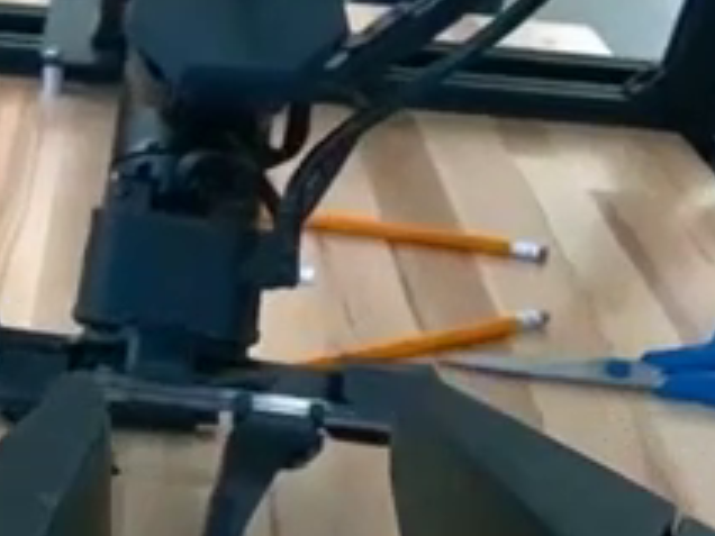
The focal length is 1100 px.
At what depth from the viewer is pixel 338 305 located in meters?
0.53

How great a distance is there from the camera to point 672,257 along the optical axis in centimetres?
63.0

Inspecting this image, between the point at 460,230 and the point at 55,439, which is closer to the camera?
the point at 55,439

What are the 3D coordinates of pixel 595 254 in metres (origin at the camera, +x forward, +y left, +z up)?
(0.618, -0.124, 0.008)

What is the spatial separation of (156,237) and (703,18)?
49.6 cm

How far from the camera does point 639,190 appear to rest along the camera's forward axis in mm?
695

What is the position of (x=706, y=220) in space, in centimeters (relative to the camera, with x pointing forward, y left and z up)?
(67.6, -19.8, 2.8)

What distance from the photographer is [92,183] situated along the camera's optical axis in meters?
0.58

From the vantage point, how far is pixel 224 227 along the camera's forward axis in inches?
14.21

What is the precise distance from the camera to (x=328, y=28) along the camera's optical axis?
349mm

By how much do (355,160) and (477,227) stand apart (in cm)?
8.8

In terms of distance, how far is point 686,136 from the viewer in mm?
770

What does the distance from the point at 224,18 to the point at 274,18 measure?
16 millimetres

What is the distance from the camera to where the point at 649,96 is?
2.508 ft

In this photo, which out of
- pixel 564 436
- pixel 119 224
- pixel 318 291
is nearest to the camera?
pixel 119 224

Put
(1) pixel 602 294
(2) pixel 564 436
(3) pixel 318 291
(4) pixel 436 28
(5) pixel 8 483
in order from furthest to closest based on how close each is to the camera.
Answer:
1. (4) pixel 436 28
2. (1) pixel 602 294
3. (3) pixel 318 291
4. (2) pixel 564 436
5. (5) pixel 8 483

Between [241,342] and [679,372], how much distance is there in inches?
9.72

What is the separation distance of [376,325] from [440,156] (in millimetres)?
190

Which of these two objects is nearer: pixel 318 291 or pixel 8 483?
pixel 8 483

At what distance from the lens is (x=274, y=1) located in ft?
1.16

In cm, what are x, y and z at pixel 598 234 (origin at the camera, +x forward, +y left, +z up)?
(63.6, -13.0, 1.9)

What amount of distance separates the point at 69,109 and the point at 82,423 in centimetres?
59.0
